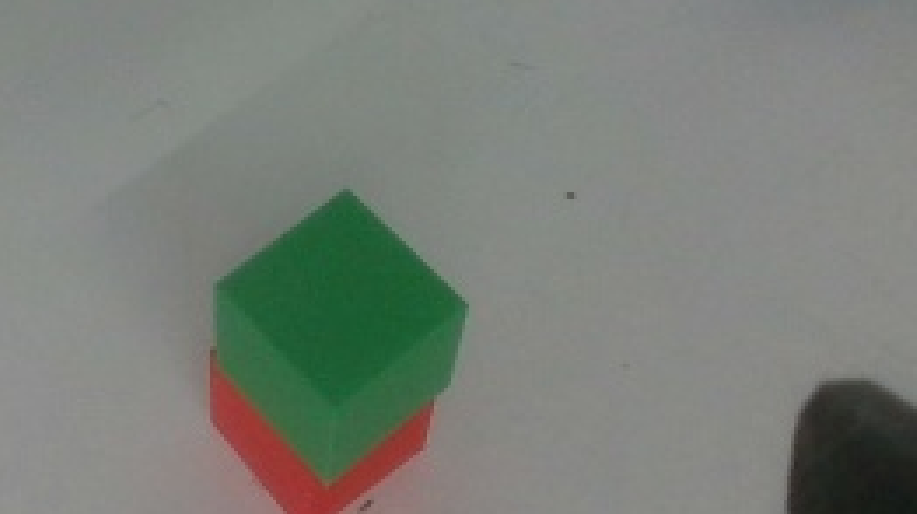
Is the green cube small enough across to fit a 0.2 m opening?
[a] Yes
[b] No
[a] Yes
